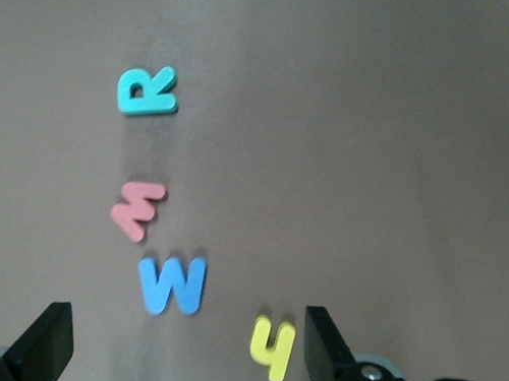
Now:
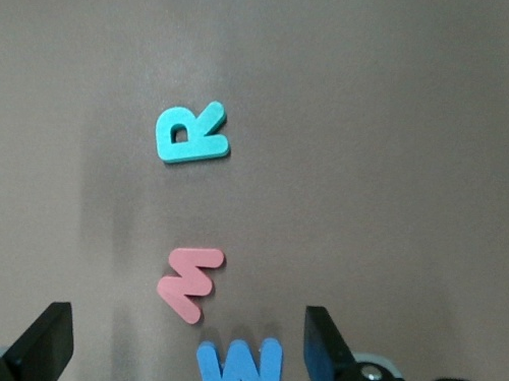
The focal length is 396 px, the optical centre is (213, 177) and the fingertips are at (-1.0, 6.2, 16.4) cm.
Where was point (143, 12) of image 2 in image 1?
out of view
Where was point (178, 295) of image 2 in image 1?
[127, 219]
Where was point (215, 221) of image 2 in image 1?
[161, 163]
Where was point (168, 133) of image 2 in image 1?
[128, 90]
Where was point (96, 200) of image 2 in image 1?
[67, 141]
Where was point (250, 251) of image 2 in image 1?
[189, 189]
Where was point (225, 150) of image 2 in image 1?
[172, 107]
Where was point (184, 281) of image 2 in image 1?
[132, 209]
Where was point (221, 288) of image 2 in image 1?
[162, 216]
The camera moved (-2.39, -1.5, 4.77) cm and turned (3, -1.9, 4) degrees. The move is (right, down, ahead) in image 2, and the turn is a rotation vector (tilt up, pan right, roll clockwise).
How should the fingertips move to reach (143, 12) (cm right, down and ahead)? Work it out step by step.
In image 1: out of view, so can't triangulate
Estimated depth ≈ 20.3 cm
Right of the camera = (x - centre x) · depth / focal length = (143 - 213) · 20.3 / 396 = -3.6 cm
Down from the camera = (y - centre y) · depth / focal length = (12 - 177) · 20.3 / 396 = -8.5 cm
From the fingertips = (right, down, depth) - fingertips = (-3.6, -8.5, 20.3) - (-1.0, 6.2, 16.4) = (-2.6, -14.7, 3.9) cm
Between the fingers? no
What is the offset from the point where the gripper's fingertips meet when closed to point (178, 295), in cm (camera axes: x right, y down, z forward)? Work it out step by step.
In image 1: (127, 219)
Lens distortion: small
Corrected for the turn = (127, 219) rotated by (-3, 1.9, -4) degrees = (144, 245)
Shift in y = 245 - 295 = -50 px
Pixels from centre = 245 - 177 = 68 px
Depth = (focal length · move down - pixels from centre · move ahead) / shift = (396 · (-1.5) - 68 · 4.77) / (-50) = (-594 - 324.36) / (-50) = -918.36 / (-50) = 18.4 cm
Right of the camera = (x - centre x) · depth / focal length = (178 - 213) · 18.4 / 396 = -1.6 cm
Down from the camera = (y - centre y) · depth / focal length = (295 - 177) · 18.4 / 396 = 5.5 cm
From the fingertips = (right, down, depth) - fingertips = (-1.6, 5.5, 18.4) - (-1.0, 6.2, 16.4) = (-0.6, -0.7, 2.0) cm
Between the fingers? no
